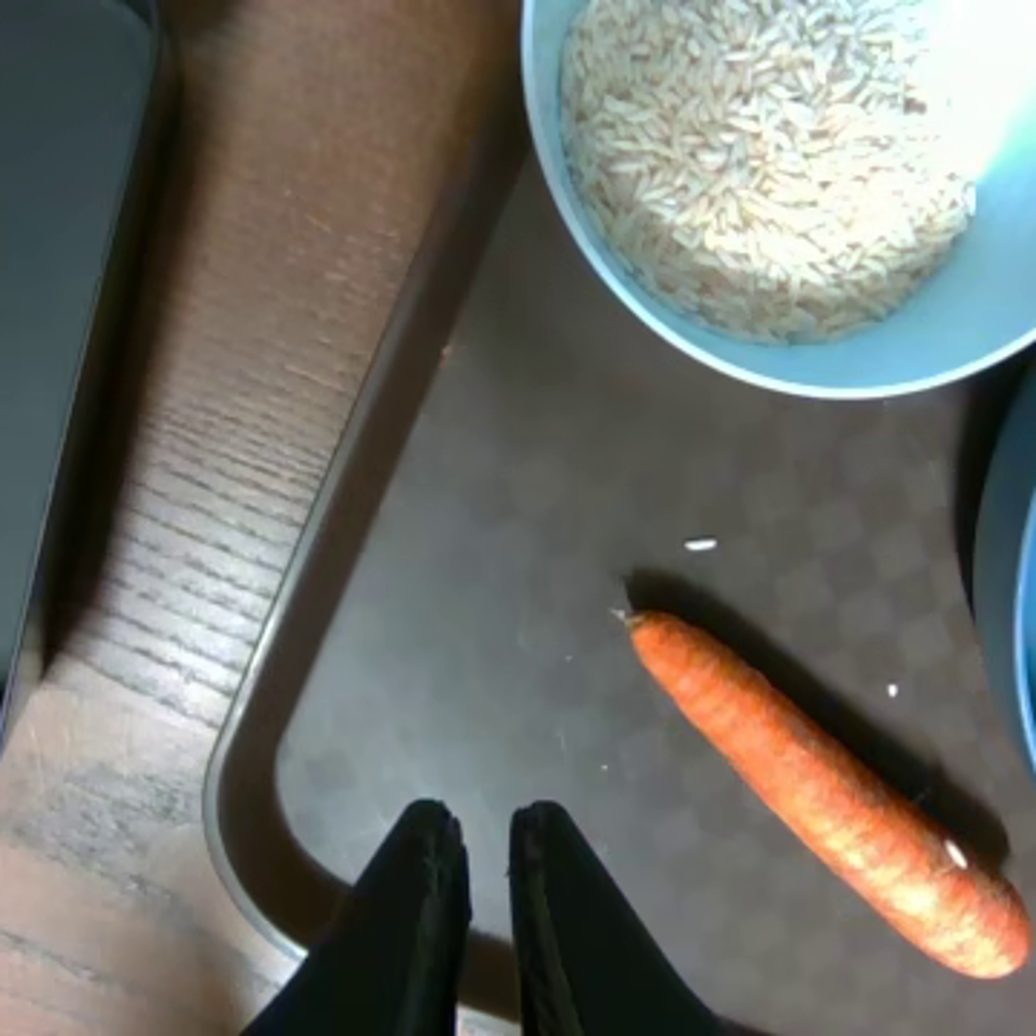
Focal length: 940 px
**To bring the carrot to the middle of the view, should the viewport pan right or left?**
right

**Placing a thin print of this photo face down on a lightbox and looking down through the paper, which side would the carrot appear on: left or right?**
left

